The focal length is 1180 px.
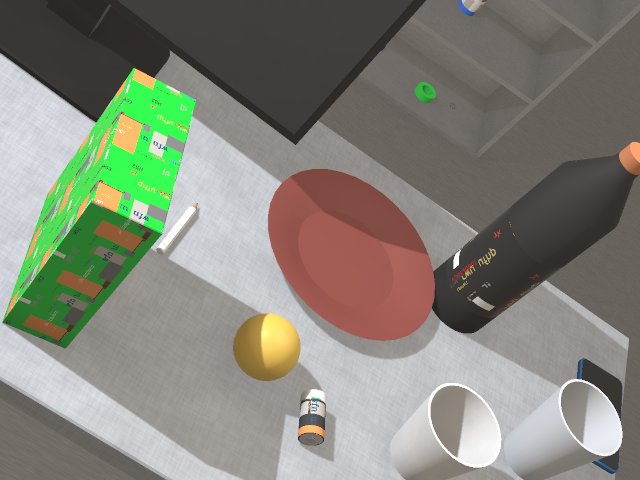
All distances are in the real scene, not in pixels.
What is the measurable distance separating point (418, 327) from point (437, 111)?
1.78 meters

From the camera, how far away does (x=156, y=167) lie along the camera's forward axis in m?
0.97

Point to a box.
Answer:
[102,210]

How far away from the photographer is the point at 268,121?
127.2cm

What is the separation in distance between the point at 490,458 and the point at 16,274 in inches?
19.56

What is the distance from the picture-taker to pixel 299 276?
1270 millimetres

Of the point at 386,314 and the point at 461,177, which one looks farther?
the point at 461,177

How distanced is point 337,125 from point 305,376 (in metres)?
1.65

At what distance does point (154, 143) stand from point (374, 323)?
0.40m

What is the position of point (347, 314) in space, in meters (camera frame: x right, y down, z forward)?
(0.030, 0.081, 1.281)

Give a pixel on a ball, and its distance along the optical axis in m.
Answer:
(266, 347), 1.130 m

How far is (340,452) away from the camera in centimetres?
118.7

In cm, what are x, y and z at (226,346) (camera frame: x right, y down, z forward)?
(-9.4, 10.7, 118.0)

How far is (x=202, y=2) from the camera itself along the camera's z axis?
3.935ft

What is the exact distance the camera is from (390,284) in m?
1.35

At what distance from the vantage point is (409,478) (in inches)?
47.60

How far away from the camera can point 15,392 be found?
103.4cm

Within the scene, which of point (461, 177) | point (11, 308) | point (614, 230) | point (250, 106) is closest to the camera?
point (11, 308)

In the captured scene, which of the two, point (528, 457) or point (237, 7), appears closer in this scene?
point (237, 7)
